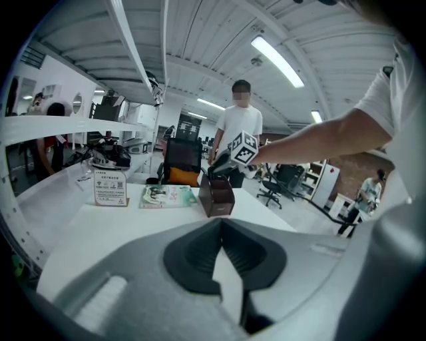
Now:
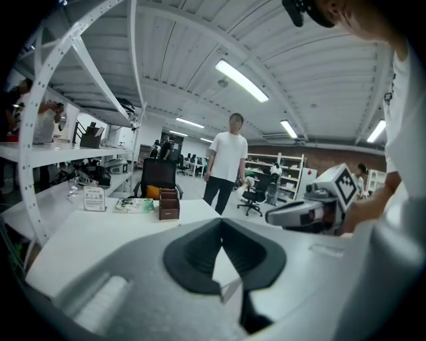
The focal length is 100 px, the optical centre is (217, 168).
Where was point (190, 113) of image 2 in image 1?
[212, 94]
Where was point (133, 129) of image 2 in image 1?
[156, 105]
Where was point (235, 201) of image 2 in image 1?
[253, 190]
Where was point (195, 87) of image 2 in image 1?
[221, 65]
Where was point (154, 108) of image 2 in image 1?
[173, 88]
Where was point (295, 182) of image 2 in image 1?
[315, 178]
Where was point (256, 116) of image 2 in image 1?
[284, 103]
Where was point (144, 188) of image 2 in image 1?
[166, 170]
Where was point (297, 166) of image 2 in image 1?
[320, 161]
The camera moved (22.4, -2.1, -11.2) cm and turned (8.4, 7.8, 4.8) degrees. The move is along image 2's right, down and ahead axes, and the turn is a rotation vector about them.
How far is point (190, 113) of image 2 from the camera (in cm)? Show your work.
Same point in image 1: (212, 94)
Lens distortion: too large to triangulate
Depth: about 381.2 cm
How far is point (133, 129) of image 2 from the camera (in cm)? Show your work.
Same point in image 1: (156, 105)
Lens distortion: too large to triangulate
Depth: about 118.8 cm
